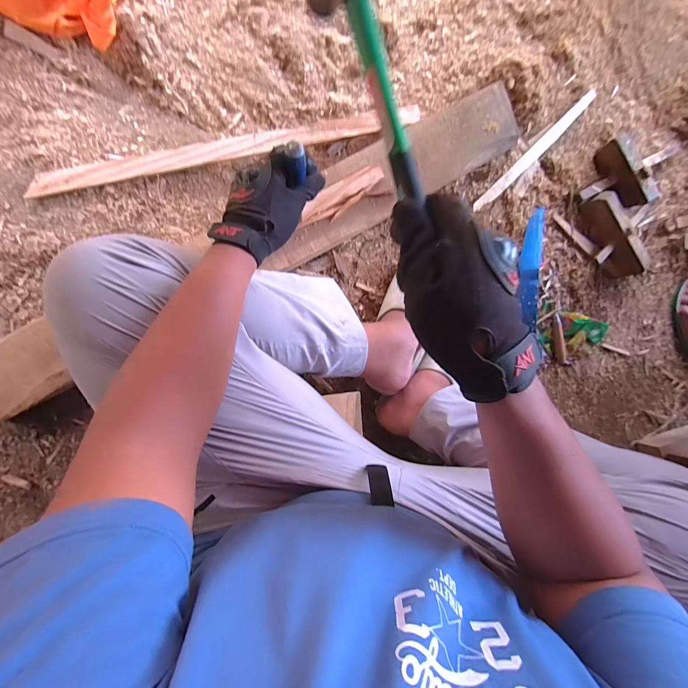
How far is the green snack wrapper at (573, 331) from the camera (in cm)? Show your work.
Opposite edges: (538, 329), (607, 334)
Actual size ~ 15.1 cm
Apparent size = sqrt((607 - 538)**2 + (334 - 329)**2) = 69 px
Focal length ~ 340 px
Distance from the camera = focal length * actual size / apparent size = 340 * 15.1 / 69 = 74.4 cm
